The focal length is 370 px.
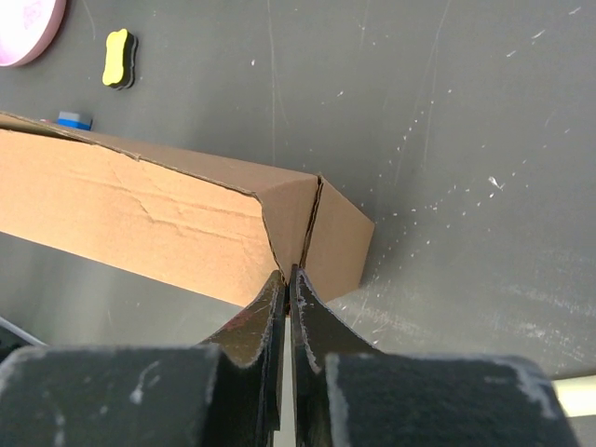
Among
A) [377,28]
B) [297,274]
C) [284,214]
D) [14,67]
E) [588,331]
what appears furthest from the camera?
[14,67]

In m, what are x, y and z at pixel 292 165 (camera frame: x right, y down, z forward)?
(-0.005, -0.061, 0.365)

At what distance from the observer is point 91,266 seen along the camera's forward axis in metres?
0.47

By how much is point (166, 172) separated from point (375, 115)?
8.87 inches

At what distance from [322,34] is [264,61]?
69 mm

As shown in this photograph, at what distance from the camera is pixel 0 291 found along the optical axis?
54.9 cm

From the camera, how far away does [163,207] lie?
0.559 ft

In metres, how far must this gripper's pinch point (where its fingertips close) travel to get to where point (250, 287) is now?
0.02

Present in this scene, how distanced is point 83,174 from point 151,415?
0.629 feet

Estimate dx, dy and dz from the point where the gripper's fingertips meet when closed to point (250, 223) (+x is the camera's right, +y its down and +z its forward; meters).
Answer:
(-0.016, -0.022, 0.005)

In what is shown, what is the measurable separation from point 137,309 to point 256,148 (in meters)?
0.24

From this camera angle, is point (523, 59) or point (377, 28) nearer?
point (523, 59)

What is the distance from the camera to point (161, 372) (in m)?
0.03

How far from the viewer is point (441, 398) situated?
0.102 ft

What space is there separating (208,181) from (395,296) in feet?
0.69

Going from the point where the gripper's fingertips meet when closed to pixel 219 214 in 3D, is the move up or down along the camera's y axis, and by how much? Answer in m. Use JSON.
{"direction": "up", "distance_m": 0.025}

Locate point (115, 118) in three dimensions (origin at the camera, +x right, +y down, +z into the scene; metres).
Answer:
(-0.243, -0.143, 0.480)

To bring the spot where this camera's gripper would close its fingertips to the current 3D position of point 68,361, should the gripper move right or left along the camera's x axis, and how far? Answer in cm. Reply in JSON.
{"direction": "left", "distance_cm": 1.7}

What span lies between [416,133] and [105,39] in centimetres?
45.2

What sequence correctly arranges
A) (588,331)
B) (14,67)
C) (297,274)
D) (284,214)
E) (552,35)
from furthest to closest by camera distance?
(14,67), (552,35), (588,331), (284,214), (297,274)

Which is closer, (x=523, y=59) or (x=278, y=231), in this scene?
(x=278, y=231)

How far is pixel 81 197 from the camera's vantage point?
18.8cm

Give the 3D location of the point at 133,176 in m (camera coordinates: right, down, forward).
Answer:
(-0.080, -0.024, 0.177)

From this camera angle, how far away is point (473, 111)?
0.30 metres

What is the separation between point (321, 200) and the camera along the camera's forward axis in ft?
0.61

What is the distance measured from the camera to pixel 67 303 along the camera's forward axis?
0.48 m
